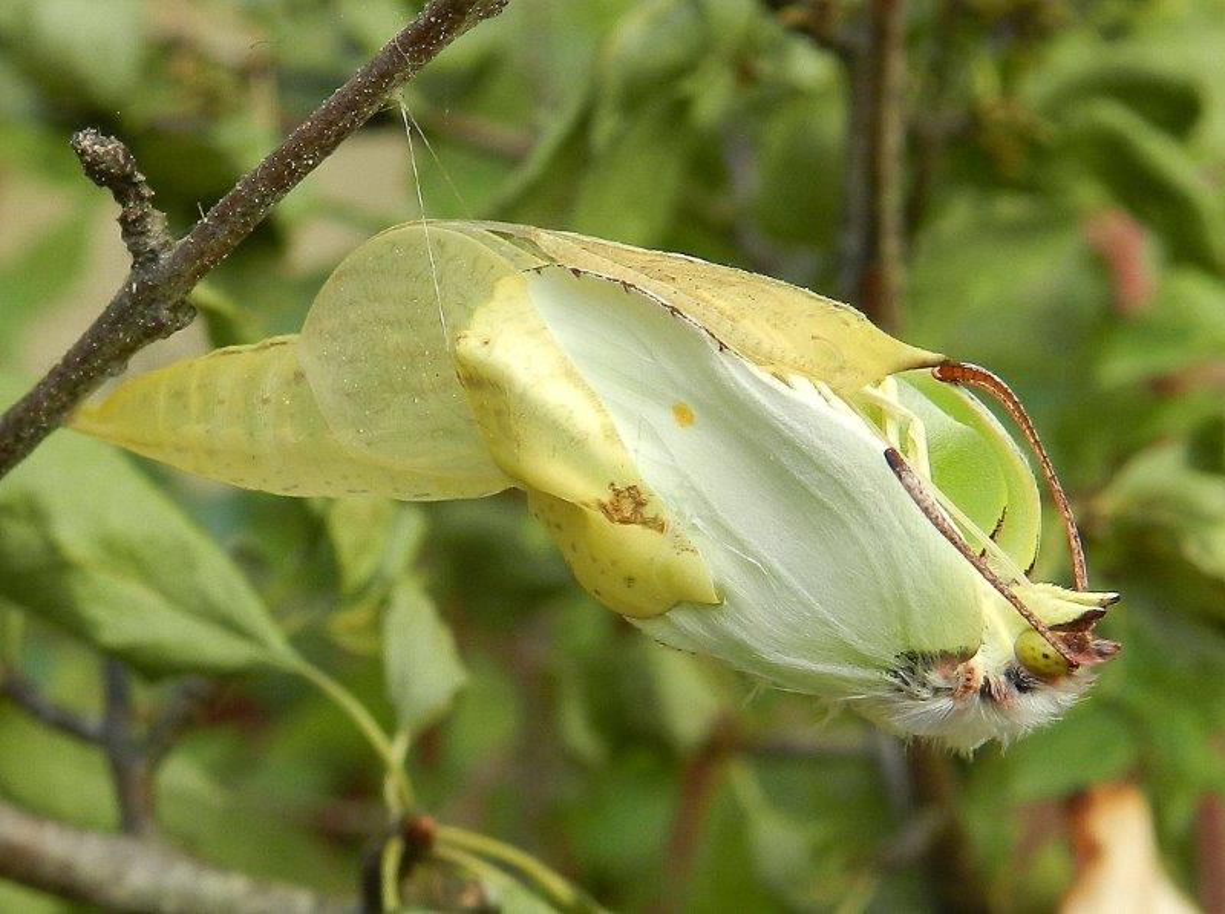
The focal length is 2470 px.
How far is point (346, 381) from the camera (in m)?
0.070
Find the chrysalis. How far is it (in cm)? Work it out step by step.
Position in the image: (671, 460)
Edges: (127, 383), (1107, 597)
Apparent size = √((1107 − 127)² + (597 − 383)²) = 1003 px
Real size ≈ 2.7 cm
Depth = focal length × real size / apparent size = 2470 × 2.7 / 1003 = 6.6 cm
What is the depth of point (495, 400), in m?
0.067
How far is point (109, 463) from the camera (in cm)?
8.7
